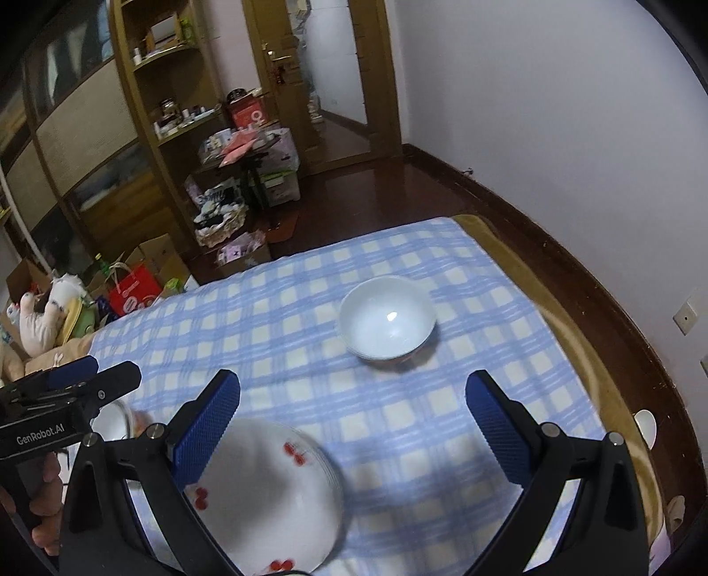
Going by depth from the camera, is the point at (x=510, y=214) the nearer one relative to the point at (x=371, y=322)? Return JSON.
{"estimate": false}
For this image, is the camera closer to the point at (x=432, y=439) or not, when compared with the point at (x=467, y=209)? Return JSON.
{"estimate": true}
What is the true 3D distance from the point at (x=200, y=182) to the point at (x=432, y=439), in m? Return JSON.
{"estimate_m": 1.63}
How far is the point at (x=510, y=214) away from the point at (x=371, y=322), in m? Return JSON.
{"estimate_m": 1.17}
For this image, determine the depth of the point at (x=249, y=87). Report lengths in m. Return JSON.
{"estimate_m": 1.24}
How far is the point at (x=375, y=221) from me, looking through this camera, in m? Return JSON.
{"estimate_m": 1.35}
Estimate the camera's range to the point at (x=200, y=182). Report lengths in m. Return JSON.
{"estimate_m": 1.29}
